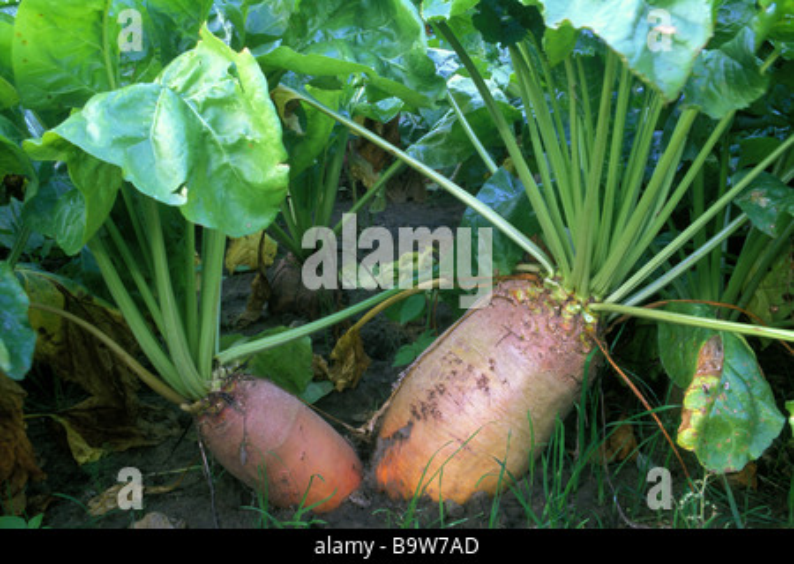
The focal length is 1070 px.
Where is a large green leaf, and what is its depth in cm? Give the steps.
Location: (193, 138)
Opposite edges: (89, 103), (288, 171)
Apparent size = sqrt((288 - 89)^2 + (171 - 103)^2) = 210 px
Actual size: about 14.3 cm
Distance from the camera = focal length * actual size / apparent size = 1070 * 14.3 / 210 = 72.9 cm
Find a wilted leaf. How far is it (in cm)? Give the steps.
Location: (92, 372)
Opposite edges: (39, 272), (129, 446)
Apparent size = sqrt((129 - 39)^2 + (446 - 272)^2) = 196 px
Actual size: about 17.3 cm
Distance from the camera = focal length * actual size / apparent size = 1070 * 17.3 / 196 = 94.4 cm
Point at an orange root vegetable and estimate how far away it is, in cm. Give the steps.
Location: (486, 395)
Opposite edges: (390, 496), (574, 300)
Apparent size = sqrt((574 - 390)^2 + (496 - 300)^2) = 269 px
Actual size: about 21.8 cm
Distance from the camera = focal length * actual size / apparent size = 1070 * 21.8 / 269 = 86.7 cm
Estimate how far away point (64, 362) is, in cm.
93.4
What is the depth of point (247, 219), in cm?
72.9
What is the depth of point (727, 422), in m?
0.81
